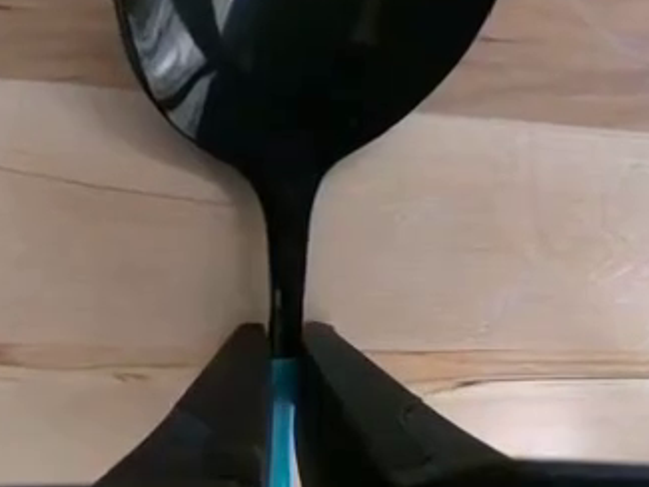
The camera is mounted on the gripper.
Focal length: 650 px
So how far away from us is the point at [404, 436] in this picture, in inches? Digits only.
2.7
What distance separates the point at [350, 348] from the camera, in inches? Digits only.
3.6
Quick one: depth of the point at [284, 142], in inches? Digits only.
3.2
From where this photo was taken, how far away is the point at [536, 362], in inches? Digits only.
4.3
How far would I have to move to get from the point at [40, 284] to the point at [536, 362] in a straight line, in inches? Digits only.
3.0
From this vantage point, how far off is the point at [382, 224], in inches? Digits only.
3.4
Checking: how far is the point at [40, 284] from my camera right now, in inches? Digits only.
3.1
